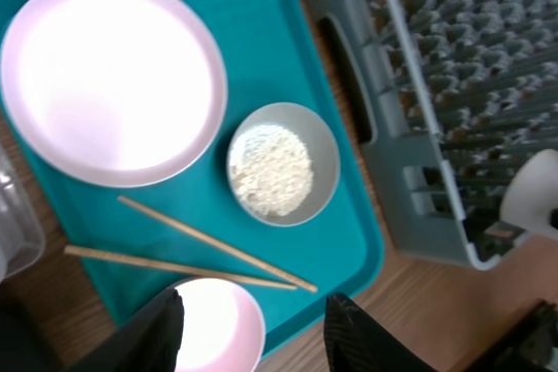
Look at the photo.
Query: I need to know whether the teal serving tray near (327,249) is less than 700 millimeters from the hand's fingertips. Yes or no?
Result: yes
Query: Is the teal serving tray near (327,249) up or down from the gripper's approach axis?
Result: down
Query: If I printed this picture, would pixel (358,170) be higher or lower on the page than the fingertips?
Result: higher
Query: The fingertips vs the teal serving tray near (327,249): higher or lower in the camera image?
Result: lower
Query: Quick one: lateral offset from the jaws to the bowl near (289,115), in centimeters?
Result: right: 3.6 centimeters
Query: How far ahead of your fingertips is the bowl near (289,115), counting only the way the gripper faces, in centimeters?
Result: about 26.9 centimeters
